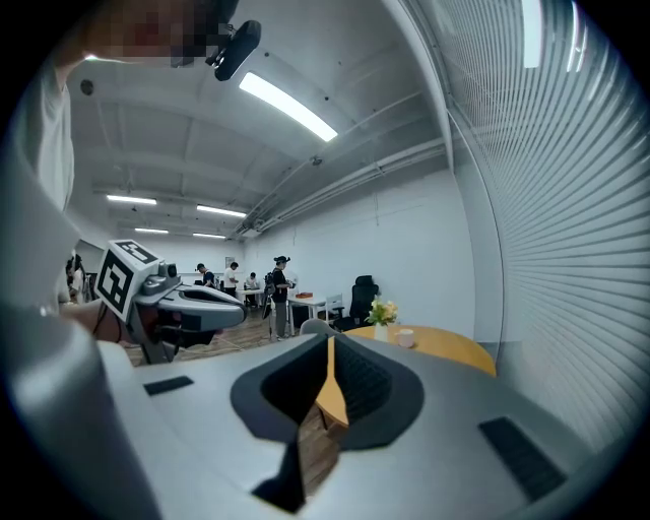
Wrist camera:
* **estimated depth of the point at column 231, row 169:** 117.7 in
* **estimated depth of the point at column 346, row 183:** 98.8 in
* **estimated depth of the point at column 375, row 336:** 30.2 in
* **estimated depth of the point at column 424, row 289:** 79.6 in
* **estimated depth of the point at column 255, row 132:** 83.5 in
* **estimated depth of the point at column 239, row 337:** 104.2 in
